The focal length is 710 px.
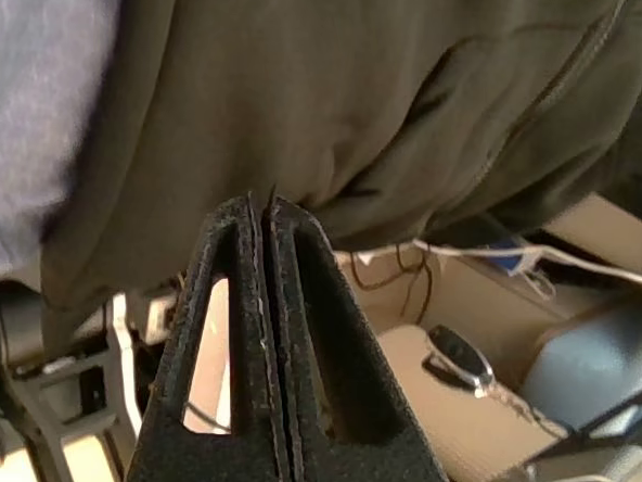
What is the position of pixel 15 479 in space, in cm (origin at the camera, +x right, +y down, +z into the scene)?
(-35.7, 28.1, 77.8)

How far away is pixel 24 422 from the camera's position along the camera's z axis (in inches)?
26.82

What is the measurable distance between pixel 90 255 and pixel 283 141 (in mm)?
75

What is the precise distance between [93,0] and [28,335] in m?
0.59

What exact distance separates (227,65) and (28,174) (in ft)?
0.23

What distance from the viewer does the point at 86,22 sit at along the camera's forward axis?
0.552 feet

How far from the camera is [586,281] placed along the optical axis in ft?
5.39

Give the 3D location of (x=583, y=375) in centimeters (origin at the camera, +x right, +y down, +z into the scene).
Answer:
(50.5, 26.4, 149.3)

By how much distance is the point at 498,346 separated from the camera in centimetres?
159.6

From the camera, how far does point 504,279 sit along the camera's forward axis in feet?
5.51

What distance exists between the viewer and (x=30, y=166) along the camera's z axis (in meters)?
0.20

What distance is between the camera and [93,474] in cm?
72.9

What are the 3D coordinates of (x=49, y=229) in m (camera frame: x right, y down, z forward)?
(-0.095, -0.004, 0.236)

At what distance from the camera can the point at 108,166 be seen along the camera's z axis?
0.669 feet

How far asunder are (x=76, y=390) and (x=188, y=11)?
2.121 feet

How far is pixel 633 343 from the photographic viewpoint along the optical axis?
1.51 m
